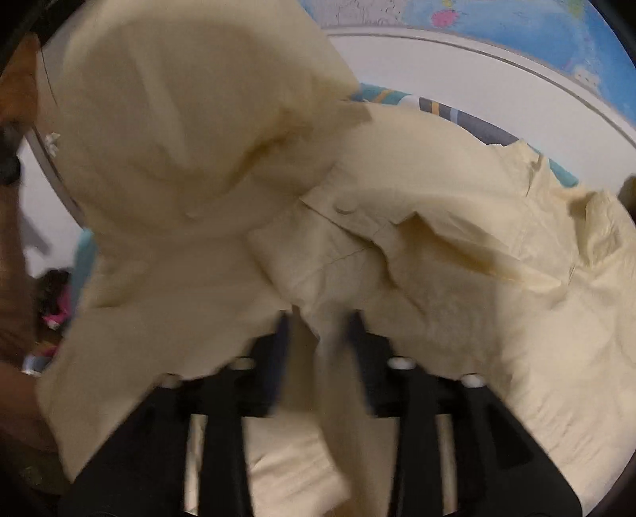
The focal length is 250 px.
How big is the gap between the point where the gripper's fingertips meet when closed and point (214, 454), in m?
0.092

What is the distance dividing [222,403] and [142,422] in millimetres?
29

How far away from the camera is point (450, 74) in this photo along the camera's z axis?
0.231 metres

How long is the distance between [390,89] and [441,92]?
0.097 metres

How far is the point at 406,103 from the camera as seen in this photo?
1.023ft

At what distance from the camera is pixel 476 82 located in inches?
8.29

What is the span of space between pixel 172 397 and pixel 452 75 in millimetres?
418

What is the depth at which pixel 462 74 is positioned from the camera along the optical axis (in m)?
0.218

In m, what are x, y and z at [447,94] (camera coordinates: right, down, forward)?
(0.183, -0.240, 0.260)

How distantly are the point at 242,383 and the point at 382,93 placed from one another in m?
0.439

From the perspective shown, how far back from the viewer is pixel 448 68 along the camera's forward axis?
227 millimetres

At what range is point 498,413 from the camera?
0.050 metres

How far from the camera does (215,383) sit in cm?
6.9

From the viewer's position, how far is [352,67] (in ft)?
1.155

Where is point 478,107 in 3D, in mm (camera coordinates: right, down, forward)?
(215, -208, 234)

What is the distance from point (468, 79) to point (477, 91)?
0.021 metres

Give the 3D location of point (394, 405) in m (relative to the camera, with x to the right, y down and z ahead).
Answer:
(0.023, 0.046, 0.066)

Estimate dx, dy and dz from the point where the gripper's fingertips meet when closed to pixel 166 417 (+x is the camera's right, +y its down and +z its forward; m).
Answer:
(-0.049, 0.012, -0.077)

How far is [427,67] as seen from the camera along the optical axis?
25.1cm

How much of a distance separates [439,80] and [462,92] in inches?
1.54
